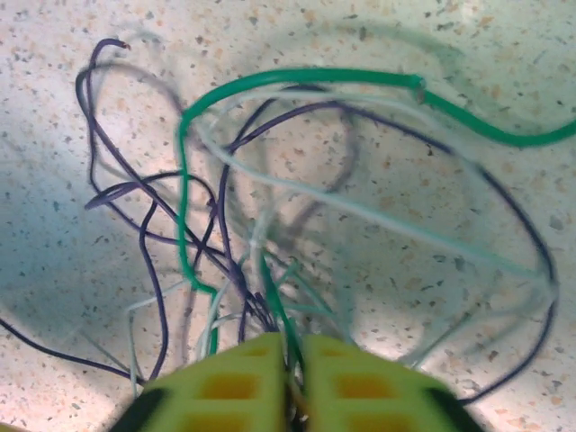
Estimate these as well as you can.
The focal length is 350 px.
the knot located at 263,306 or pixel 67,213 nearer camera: knot located at 263,306
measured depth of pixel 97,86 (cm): 13.1
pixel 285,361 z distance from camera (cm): 7.6
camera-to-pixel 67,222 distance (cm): 14.5
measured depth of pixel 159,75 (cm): 12.3
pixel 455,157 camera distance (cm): 9.9
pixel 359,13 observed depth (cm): 10.1
